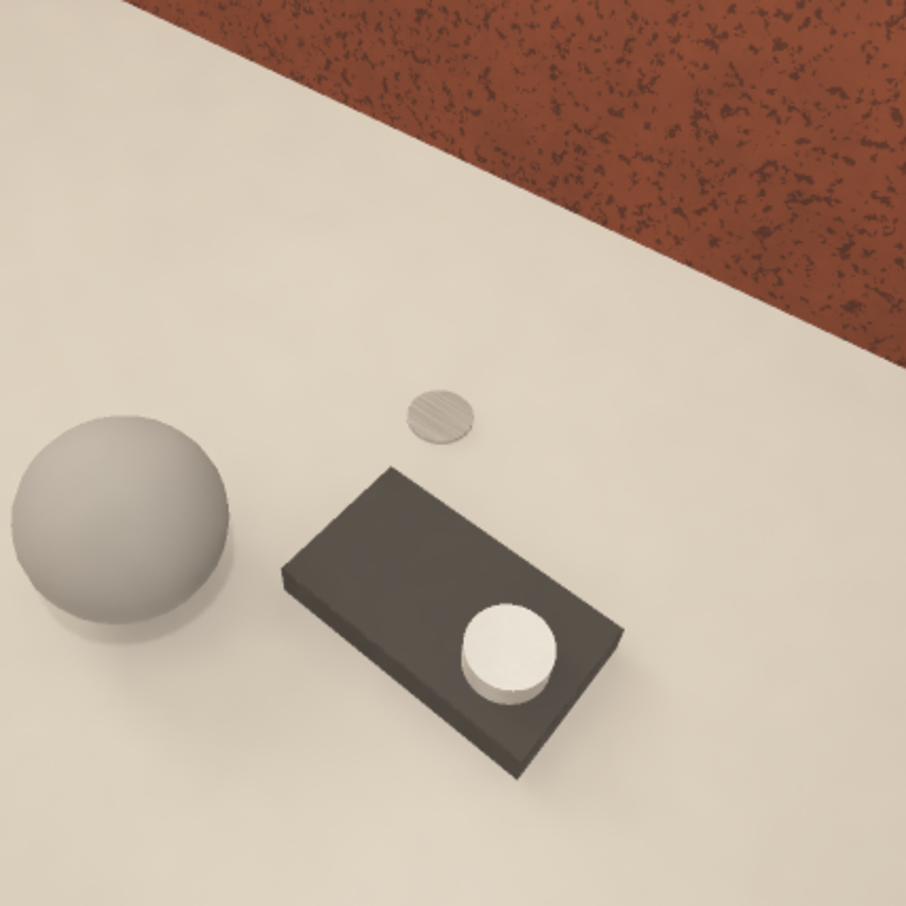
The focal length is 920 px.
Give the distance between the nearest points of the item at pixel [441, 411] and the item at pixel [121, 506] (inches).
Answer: 2.8
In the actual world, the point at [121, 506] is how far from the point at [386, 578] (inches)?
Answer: 3.0
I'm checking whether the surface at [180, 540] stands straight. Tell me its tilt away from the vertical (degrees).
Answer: 27
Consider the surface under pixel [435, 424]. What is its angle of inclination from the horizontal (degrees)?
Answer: 0
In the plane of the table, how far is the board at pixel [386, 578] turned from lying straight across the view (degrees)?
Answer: 38
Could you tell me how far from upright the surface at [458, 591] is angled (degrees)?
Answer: 90
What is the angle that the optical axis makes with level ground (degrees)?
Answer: 53
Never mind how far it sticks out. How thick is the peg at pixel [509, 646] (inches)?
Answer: 0.9
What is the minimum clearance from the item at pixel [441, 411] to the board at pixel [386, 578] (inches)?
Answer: 0.9
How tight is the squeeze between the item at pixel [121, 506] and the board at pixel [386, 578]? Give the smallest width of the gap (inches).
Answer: 0.7
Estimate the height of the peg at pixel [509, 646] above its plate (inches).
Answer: 0.4
